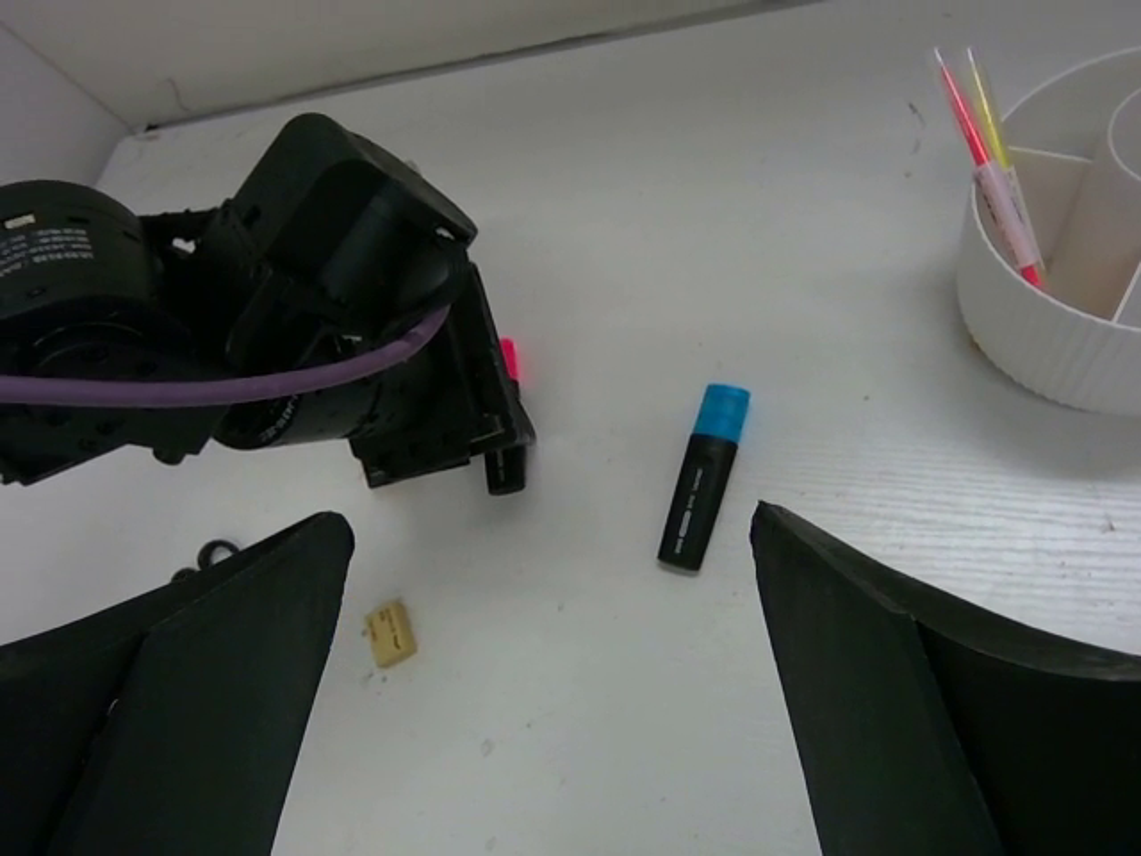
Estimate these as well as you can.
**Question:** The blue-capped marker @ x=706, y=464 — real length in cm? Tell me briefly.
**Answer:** Maybe 10.7 centimeters.

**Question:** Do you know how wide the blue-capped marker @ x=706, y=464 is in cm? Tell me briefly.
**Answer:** 2.5 centimeters wide.

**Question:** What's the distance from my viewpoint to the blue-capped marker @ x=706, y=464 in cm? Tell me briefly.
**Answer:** 38.6 centimeters, roughly.

